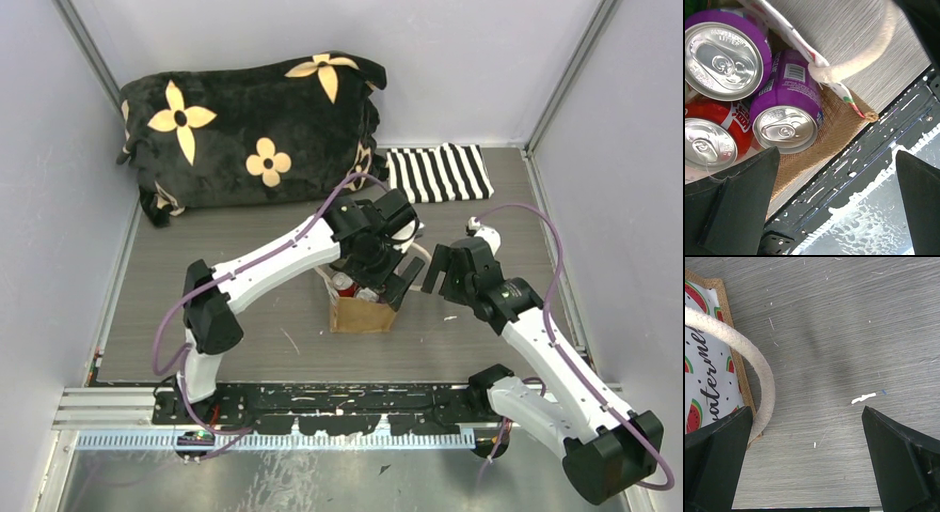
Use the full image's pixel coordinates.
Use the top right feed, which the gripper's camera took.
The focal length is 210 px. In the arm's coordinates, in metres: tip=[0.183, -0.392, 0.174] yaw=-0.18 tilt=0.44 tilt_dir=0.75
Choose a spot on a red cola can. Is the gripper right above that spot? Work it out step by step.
Red cola can: at (702, 144)
Going straight down, the gripper lands at: (824, 124)
Gap right in the picture ≈ -0.102 m
Gap up in the picture ≈ -0.008 m
Picture right, in the arm's axes = (cos(yaw), sin(yaw)) = (cos(-0.18), sin(-0.18)) = (0.984, -0.179)
Picture up, in the arm's axes = (-sin(yaw), cos(yaw)) = (0.179, 0.984)
Move = gap right × picture right + gap up × picture up = -0.102 × (0.984, -0.179) + (-0.008) × (0.179, 0.984) = (-0.102, 0.010) m
Target = tip + move = (0.183, -0.392) + (-0.102, 0.010) = (0.081, -0.382) m
Length of the move = √((-0.102)² + 0.010²) = 0.102 m
Lined up (within 0.02 m)? 0.102 ≥ 0.02, so no
